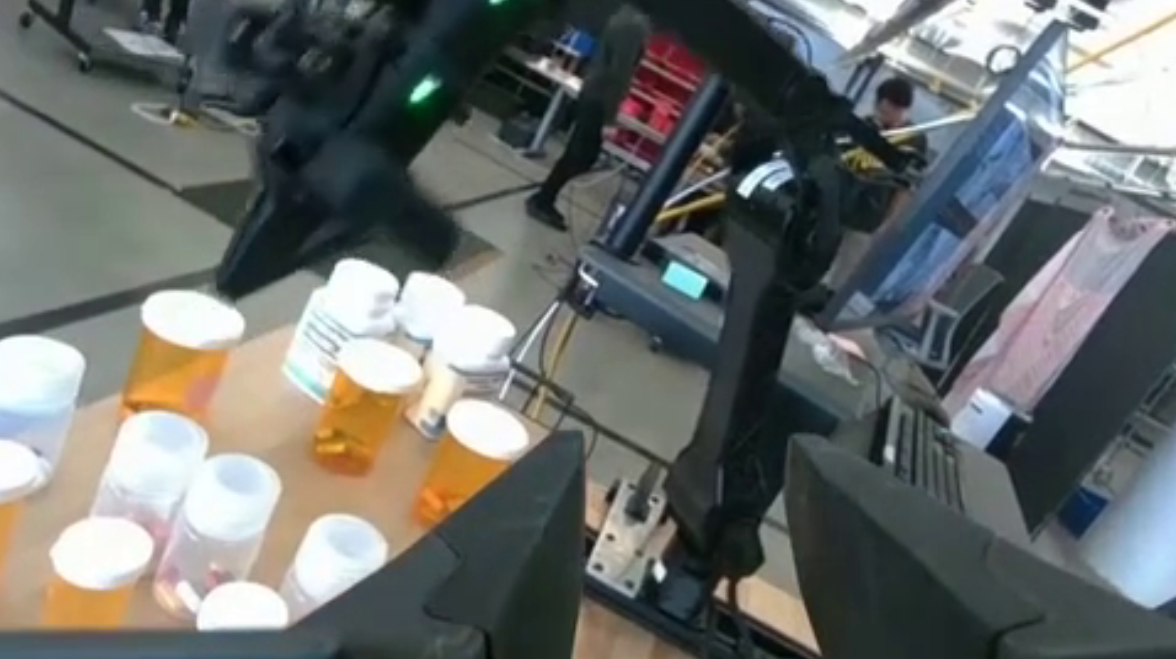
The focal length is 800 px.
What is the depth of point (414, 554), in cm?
6.9
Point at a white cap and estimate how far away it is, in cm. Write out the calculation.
Location: (104, 544)
Opposite edges: (102, 517), (102, 588)
Size in the image = 588 - 517 = 71 px
Physical size ≈ 2.3 cm
Distance from the camera = focal length * physical size / size in the image = 800 * 2.3 / 71 = 25.9 cm
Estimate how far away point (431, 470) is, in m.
0.439
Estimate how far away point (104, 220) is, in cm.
261.4
